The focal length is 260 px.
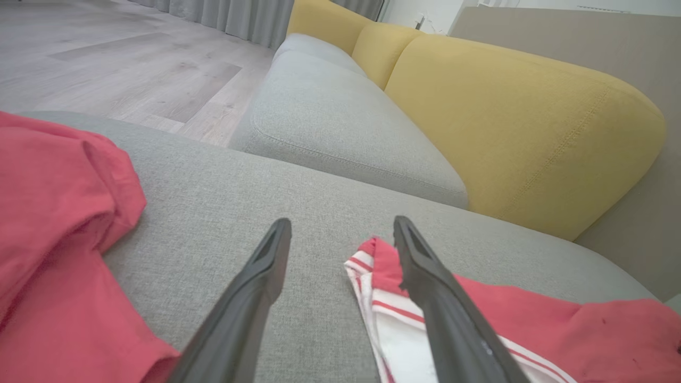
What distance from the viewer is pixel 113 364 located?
0.107 metres

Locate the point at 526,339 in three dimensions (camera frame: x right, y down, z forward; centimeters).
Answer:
(15.2, 11.1, 20.6)

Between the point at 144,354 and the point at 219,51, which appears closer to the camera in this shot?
the point at 144,354

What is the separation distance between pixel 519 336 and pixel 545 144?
498 millimetres

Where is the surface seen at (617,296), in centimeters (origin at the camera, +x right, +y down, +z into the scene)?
(41.2, 13.9, 36.3)

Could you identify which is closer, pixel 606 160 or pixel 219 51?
pixel 606 160

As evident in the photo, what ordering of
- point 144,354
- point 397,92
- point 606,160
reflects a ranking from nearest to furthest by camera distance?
point 144,354 < point 606,160 < point 397,92

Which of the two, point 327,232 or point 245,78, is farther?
point 245,78

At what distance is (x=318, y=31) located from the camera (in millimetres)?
2358

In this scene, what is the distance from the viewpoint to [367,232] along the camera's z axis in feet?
0.871

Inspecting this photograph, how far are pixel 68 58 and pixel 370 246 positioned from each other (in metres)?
1.753

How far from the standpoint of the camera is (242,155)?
0.338 meters

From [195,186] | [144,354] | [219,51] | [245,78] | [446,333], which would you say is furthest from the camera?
[219,51]

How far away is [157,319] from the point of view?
13.8cm

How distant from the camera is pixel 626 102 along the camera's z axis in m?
0.474

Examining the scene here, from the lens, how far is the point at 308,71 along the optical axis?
2.976ft

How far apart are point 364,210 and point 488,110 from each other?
608 mm

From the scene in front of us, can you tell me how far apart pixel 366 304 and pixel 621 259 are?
792 millimetres

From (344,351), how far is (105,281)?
14.0 cm

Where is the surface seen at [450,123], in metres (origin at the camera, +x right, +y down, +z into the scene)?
(0.358, -0.261, 0.838)

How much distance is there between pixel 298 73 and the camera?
0.844 metres

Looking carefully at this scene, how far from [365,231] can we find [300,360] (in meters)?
0.144

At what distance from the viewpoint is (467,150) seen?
29.04 inches
